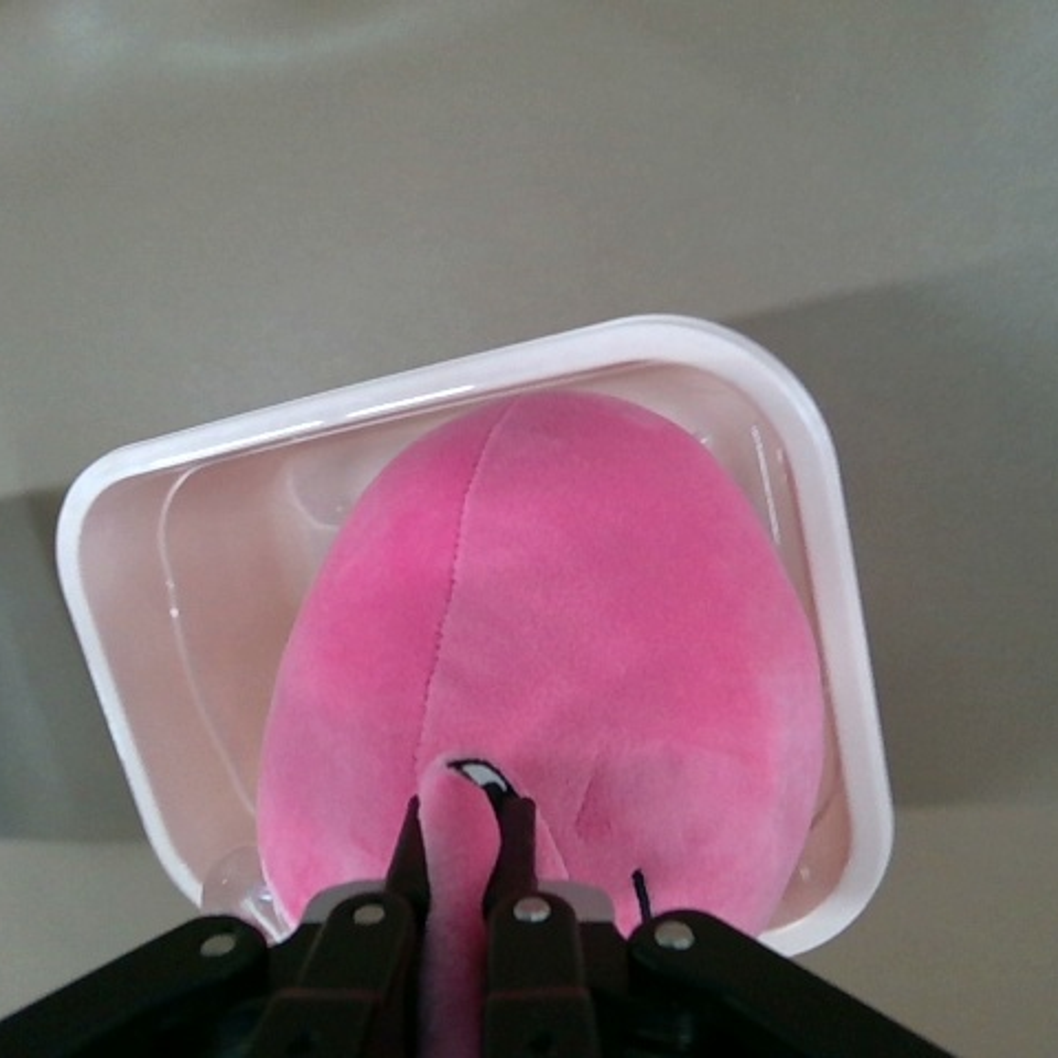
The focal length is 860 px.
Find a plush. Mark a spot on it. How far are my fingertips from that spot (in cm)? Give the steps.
Where the fingertips would meet: pixel (471, 843), depth ≈ 16.4 cm
Plush: pixel (554, 600), depth ≈ 18.6 cm
Forward = object depth − fingertip depth = 18.6 − 16.4 = 2.2 cm
Right of the fingertips ≈ 1.7 cm
Down from the fingertips ≈ -4.5 cm
Total distance = √(forward² + right² + down²) = √(2.2² + 1.7² + (-4.5)²) = 5.3 cm
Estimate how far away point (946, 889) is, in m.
0.429
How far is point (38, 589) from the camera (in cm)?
58.8
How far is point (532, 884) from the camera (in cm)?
12.9
